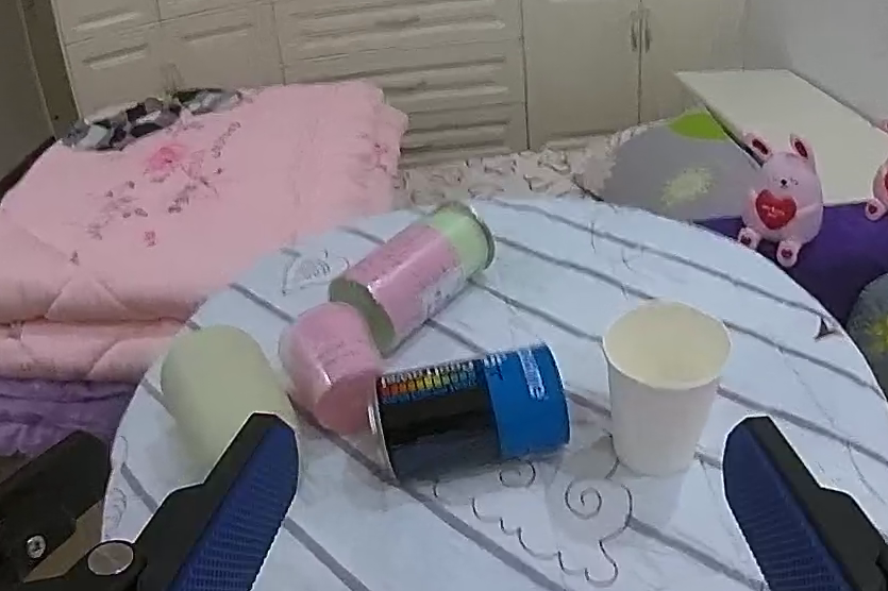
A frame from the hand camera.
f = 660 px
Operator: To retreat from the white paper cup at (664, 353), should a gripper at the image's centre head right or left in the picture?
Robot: left
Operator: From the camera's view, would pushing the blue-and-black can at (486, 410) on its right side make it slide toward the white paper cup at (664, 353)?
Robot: no
